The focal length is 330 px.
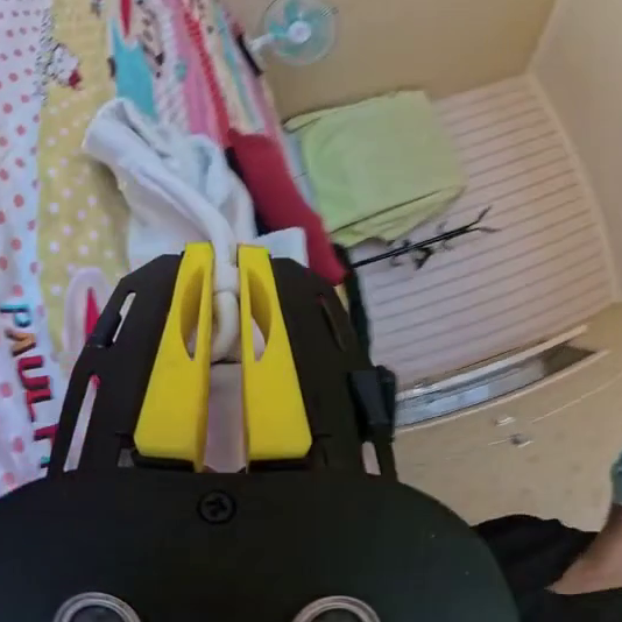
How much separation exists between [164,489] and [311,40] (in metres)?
1.605

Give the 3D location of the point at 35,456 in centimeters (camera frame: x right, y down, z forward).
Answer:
(-15.1, 9.5, 13.8)

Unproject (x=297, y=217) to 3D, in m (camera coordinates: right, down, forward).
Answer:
(-0.020, -0.160, 0.550)

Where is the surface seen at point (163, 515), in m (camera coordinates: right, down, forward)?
(-0.022, 0.036, 0.047)

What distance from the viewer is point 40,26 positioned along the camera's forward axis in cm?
15.7

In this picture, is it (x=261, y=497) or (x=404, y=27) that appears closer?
(x=261, y=497)

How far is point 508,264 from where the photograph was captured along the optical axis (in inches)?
94.33

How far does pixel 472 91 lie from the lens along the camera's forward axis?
2.289 m

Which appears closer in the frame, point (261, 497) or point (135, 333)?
point (261, 497)

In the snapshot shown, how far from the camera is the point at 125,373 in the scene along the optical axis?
7.0cm

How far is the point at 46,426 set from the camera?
152 mm

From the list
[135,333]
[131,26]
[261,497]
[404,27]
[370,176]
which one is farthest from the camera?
[370,176]

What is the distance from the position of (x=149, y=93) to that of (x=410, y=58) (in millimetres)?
2180

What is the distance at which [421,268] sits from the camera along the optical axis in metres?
2.508

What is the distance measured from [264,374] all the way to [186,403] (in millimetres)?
20

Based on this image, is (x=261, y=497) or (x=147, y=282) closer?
(x=261, y=497)

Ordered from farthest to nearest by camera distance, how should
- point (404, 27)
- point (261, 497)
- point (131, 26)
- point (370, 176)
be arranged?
point (370, 176)
point (404, 27)
point (131, 26)
point (261, 497)

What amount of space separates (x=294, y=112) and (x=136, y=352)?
94.59 inches

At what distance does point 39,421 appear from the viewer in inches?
5.83

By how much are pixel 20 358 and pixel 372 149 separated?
2326 mm

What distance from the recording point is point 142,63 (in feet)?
1.133

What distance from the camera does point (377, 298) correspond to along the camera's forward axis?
2.564 metres

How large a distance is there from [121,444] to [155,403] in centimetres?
1.2
